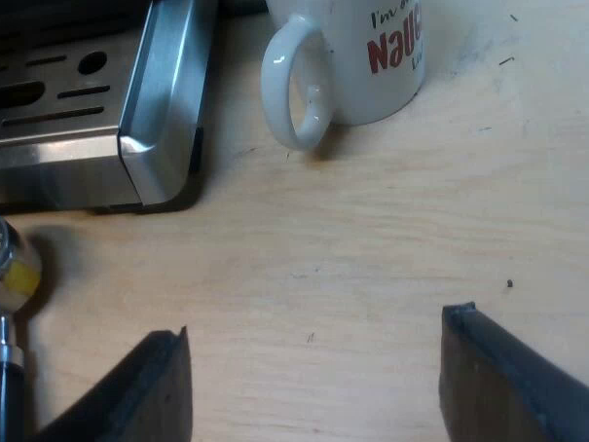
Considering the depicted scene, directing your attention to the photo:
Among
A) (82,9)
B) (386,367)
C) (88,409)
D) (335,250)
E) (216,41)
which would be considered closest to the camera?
(88,409)

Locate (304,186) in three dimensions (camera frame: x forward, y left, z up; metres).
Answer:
(0.343, -0.006, 0.020)

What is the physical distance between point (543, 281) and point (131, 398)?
0.239m

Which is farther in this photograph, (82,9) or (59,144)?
(82,9)

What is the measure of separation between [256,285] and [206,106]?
0.143m

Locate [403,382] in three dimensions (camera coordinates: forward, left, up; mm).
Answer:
(271, -50, -74)

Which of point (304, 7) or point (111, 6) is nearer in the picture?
point (304, 7)

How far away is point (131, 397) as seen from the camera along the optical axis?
8.6 centimetres

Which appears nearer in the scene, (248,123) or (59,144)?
(59,144)

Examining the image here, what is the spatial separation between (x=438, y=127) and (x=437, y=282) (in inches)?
3.89

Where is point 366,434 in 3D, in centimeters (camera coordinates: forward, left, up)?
(26.3, -3.2, -9.5)

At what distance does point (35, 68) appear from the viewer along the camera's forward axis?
14.54 inches

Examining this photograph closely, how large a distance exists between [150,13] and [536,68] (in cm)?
23.2

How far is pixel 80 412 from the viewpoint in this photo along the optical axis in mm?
82

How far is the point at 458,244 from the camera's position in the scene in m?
0.300

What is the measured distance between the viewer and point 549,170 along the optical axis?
0.310 metres

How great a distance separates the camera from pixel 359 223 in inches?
12.64

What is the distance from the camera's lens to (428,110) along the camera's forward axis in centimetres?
35.0

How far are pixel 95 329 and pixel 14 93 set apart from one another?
0.156 meters

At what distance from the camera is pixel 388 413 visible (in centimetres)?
26.5

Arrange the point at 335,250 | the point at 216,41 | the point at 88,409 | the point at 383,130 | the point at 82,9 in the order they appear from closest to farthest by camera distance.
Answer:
the point at 88,409
the point at 335,250
the point at 383,130
the point at 82,9
the point at 216,41

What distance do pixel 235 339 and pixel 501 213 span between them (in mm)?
150

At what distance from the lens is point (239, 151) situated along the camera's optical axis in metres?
0.370
